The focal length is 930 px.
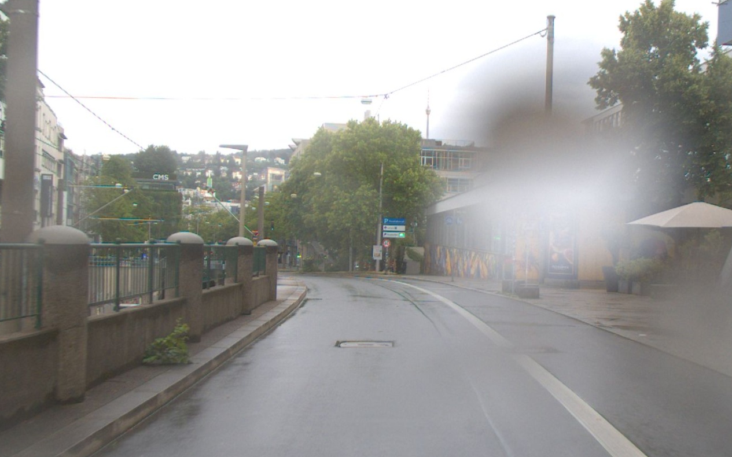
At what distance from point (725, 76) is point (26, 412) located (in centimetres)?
3500

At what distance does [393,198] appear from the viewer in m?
79.8

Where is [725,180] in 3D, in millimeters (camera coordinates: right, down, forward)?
(14274, -1847, 36077)

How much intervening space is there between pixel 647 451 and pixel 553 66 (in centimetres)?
3545

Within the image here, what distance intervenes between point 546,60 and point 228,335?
97.7ft

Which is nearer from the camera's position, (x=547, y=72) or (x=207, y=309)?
(x=207, y=309)

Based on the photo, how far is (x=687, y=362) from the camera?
37.8 ft

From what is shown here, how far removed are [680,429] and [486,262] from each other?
140 ft

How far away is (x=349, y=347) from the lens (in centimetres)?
1353

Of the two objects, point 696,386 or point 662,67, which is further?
point 662,67

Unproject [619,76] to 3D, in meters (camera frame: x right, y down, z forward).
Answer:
(10.40, -5.95, 37.69)

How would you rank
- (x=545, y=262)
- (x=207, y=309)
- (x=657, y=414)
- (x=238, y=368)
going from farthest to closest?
(x=545, y=262)
(x=207, y=309)
(x=238, y=368)
(x=657, y=414)

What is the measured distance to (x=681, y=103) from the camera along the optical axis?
3709 centimetres

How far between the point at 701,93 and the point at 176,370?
3061 cm

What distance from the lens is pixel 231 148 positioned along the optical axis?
65.5 feet

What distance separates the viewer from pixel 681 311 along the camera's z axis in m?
20.6

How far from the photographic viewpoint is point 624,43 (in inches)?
1625

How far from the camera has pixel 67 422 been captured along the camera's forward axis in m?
7.40

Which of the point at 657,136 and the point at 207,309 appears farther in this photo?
the point at 657,136

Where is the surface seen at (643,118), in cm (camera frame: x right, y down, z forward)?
(1201, -458, 3974)

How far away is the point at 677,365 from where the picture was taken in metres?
11.1

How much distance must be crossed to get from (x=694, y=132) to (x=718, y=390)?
1252 inches

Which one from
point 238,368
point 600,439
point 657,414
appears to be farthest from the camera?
point 238,368
